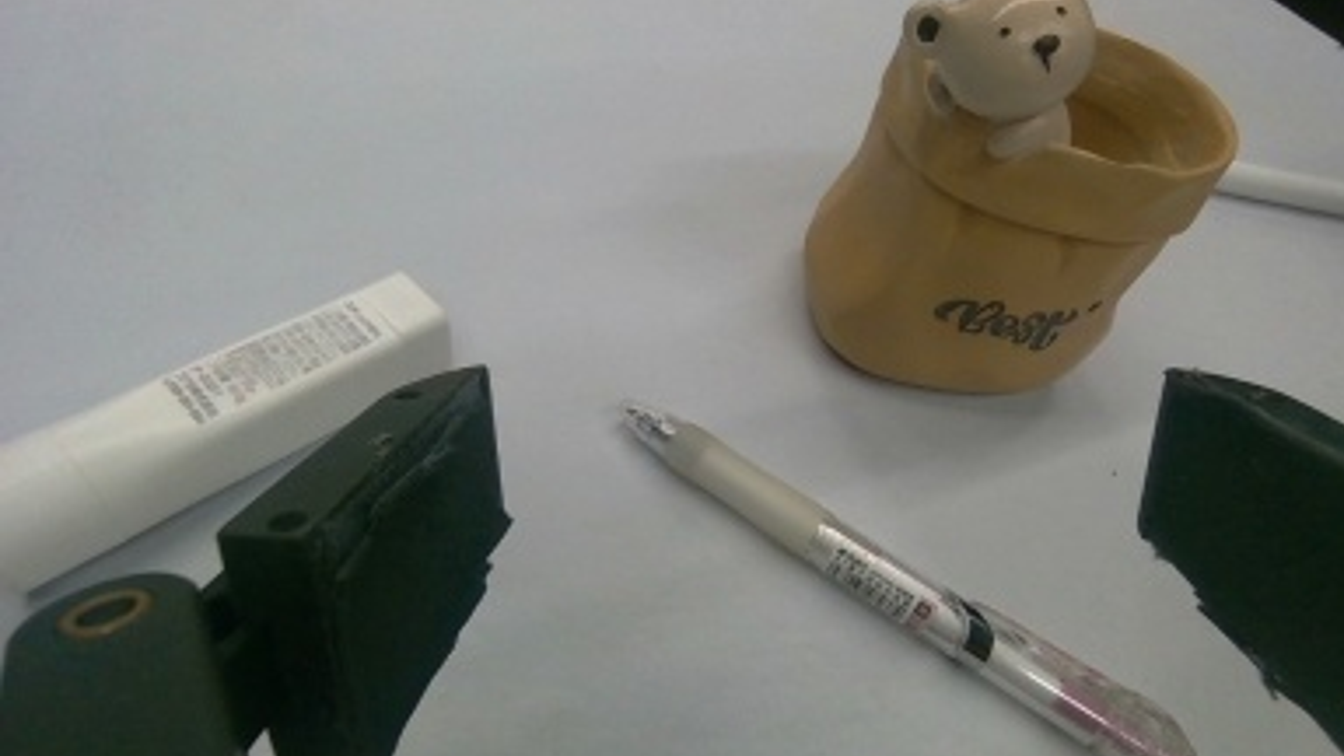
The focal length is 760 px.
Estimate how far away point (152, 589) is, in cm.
6.3
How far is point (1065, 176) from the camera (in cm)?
15.3
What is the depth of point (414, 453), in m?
0.077
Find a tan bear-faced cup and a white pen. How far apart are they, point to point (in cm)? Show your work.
Tan bear-faced cup: at (1048, 148), depth ~ 15.0 cm
White pen: at (1100, 712), depth ~ 15.2 cm
Offset across the image ~ 11.3 cm
Depth offset = 15.2 - 15.0 = 0.2 cm
Total distance = sqrt(offset across the image**2 + depth offset**2) = sqrt(11.3**2 + 0.2**2) = 11.3 cm
